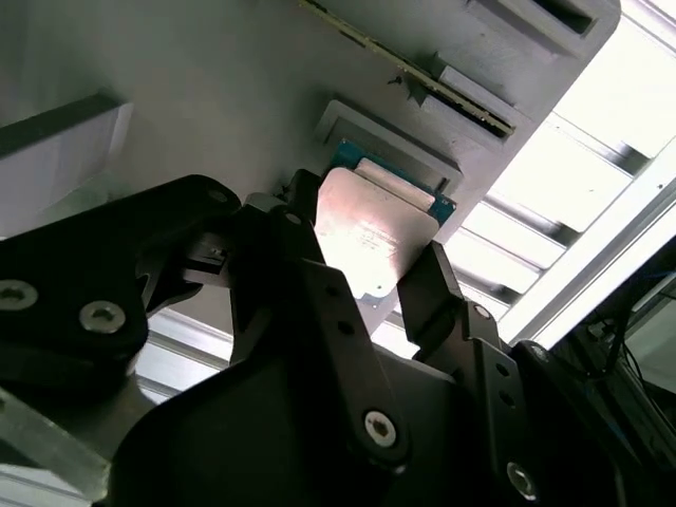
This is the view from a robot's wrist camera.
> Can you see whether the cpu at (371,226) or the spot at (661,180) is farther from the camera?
The spot at (661,180), I'd say.
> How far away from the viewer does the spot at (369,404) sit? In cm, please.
It's 6.7 centimetres away.
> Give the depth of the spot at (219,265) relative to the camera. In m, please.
It's about 0.112 metres away.
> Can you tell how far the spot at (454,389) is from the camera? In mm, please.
The depth is 91 millimetres.
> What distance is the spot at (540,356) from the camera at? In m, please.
I'd estimate 0.110 metres.
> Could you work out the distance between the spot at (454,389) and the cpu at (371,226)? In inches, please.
The distance is about 2.8 inches.
